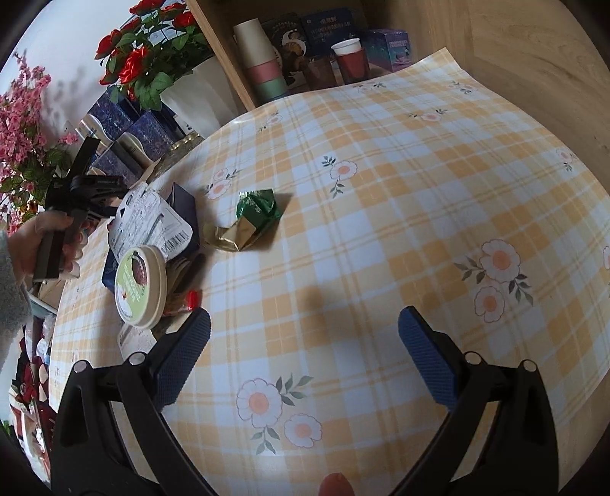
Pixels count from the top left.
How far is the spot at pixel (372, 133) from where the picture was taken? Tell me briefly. The camera is 267 mm from the spot at pixel (372, 133).
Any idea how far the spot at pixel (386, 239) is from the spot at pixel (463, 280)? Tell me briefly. roughly 70 mm
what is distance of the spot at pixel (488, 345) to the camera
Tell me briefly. 109 mm from the camera.
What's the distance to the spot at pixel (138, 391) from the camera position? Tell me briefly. 46 mm, roughly.
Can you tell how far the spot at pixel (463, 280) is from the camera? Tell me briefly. That's 141 mm.
